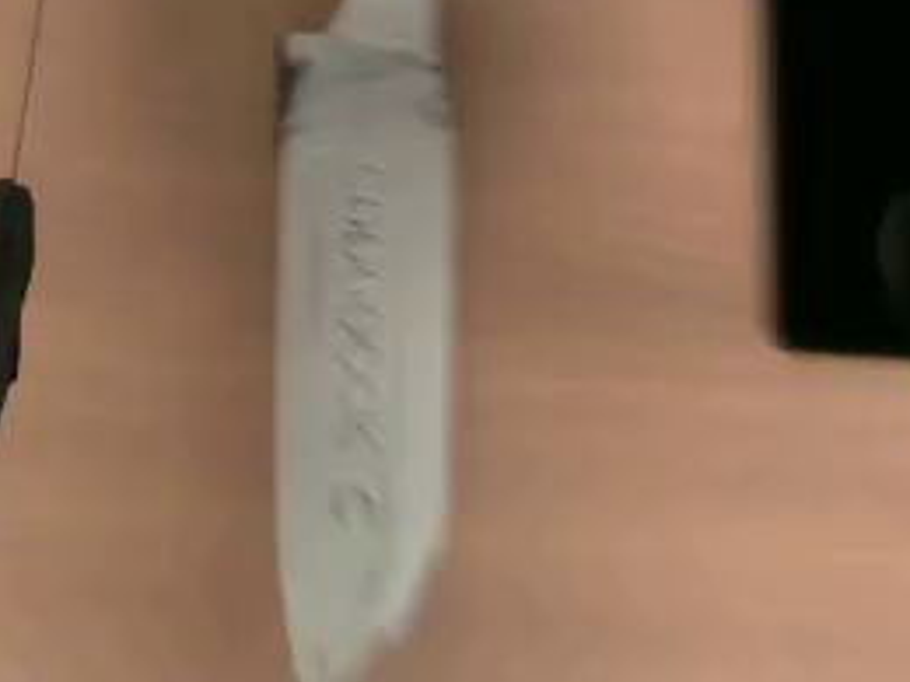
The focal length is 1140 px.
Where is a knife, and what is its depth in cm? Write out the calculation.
Pixel: (365, 320)
Edge pixels: (278, 176), (453, 176)
Span in pixels = 453 − 278 = 175 px
Actual span ≈ 4.6 cm
Depth = focal length × actual span ÷ span in pixels = 1140 × 4.6 ÷ 175 = 30.0 cm
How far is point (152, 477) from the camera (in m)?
0.285
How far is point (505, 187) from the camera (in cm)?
31.0
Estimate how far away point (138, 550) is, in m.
0.280
